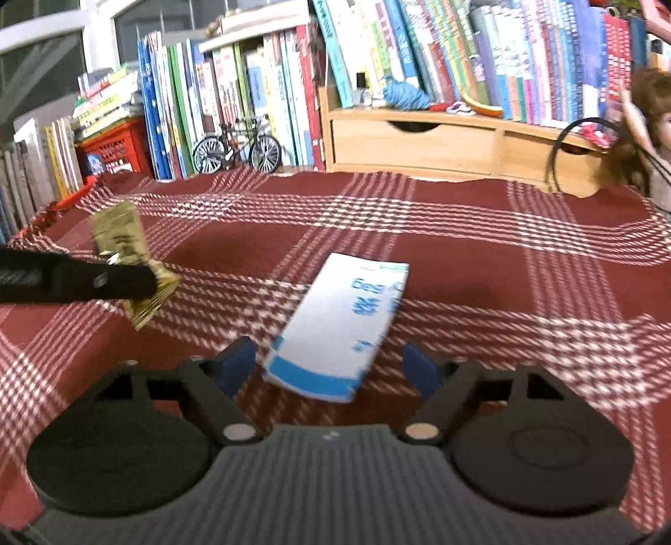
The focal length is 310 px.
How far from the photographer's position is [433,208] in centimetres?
31.6

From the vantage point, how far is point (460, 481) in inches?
1.62

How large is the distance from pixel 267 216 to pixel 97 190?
0.41 metres

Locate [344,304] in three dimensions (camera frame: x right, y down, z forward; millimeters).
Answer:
(9, 25, 208)

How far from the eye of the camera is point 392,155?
42.0cm

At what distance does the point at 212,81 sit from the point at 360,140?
281 mm

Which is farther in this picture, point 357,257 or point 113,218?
point 357,257

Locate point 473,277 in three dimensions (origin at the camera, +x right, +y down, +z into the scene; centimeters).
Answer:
(10.8, 0.8, 22.0)

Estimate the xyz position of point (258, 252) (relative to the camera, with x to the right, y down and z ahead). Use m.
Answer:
(-0.065, -0.013, 0.274)

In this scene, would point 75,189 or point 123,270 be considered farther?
point 75,189

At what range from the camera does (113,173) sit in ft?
1.67

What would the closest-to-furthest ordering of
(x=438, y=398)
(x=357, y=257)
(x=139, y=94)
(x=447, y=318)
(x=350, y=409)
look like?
(x=438, y=398), (x=350, y=409), (x=447, y=318), (x=357, y=257), (x=139, y=94)

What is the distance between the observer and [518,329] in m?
0.17

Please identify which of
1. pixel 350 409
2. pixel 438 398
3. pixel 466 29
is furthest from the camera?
pixel 466 29

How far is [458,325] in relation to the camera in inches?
7.28

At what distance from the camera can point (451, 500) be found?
1.43 inches

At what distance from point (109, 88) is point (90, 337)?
0.56 meters

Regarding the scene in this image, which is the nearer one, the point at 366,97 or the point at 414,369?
the point at 414,369

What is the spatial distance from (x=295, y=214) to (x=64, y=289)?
26.4 cm

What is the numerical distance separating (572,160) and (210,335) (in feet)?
1.59

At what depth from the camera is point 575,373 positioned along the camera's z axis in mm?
139

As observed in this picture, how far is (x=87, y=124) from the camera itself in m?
0.48

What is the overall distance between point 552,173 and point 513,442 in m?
0.44
